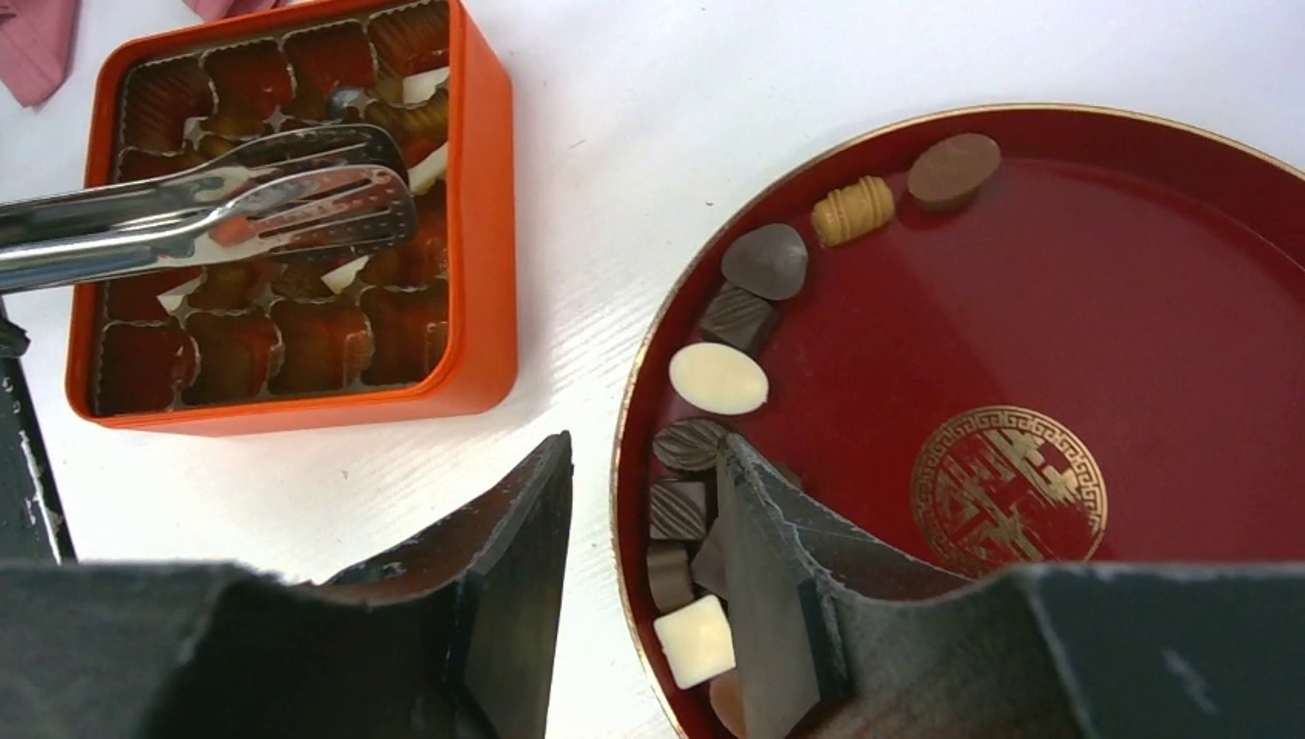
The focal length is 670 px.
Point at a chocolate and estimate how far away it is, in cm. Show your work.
Position in the image: (764, 262)
Opposite edges: (722, 261), (807, 261)
Size in the image = 807 - 722 = 85 px
Actual size ≈ 3.4 cm
Depth = focal length · actual size / size in the image = 670 · 3.4 / 85 = 26.8 cm
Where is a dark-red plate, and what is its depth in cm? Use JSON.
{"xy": [1030, 357], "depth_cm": 26.1}
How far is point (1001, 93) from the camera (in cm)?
28.6
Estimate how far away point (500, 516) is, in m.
0.095
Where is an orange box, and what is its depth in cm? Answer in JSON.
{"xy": [468, 381], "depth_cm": 26.5}
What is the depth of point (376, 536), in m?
0.305
